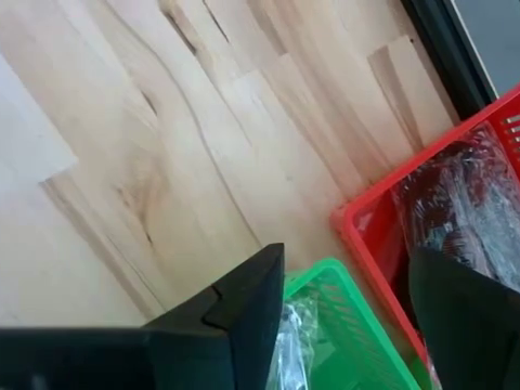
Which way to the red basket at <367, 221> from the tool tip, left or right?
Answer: right
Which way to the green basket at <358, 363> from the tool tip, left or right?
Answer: right
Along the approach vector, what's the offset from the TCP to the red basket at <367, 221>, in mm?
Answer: ~117 millimetres
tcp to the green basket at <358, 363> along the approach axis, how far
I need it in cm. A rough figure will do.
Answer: ~7 centimetres
